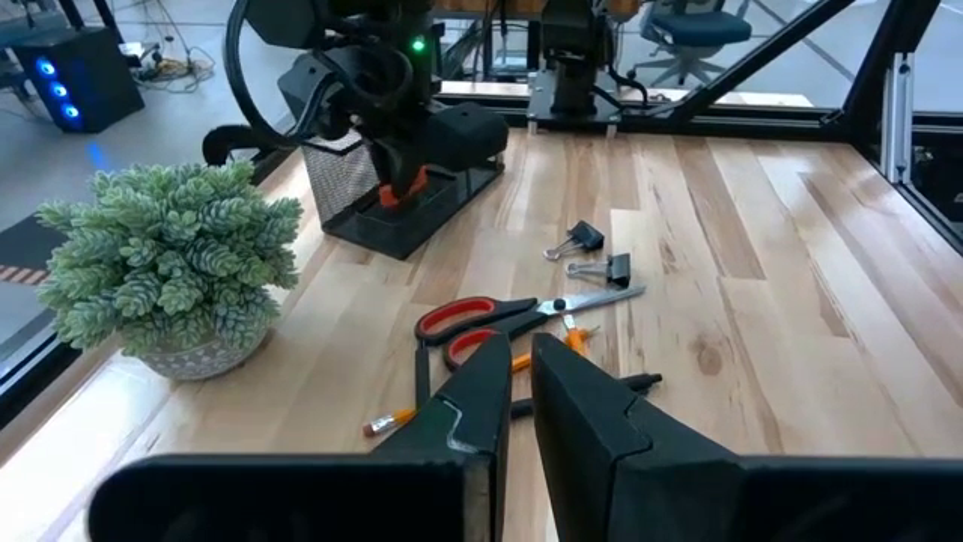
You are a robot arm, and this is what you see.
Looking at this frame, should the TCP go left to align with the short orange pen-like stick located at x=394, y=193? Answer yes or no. Yes
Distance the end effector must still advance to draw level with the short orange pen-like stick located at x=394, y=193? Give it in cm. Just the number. 38.1
